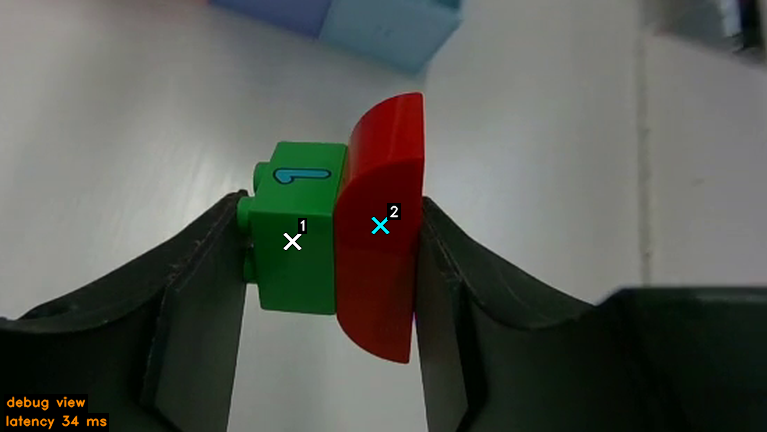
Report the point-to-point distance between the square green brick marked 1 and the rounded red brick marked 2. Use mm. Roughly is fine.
21 mm
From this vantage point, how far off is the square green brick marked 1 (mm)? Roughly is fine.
127 mm
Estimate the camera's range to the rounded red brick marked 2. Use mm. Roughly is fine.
122 mm
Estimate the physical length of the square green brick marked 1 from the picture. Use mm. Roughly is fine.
44 mm
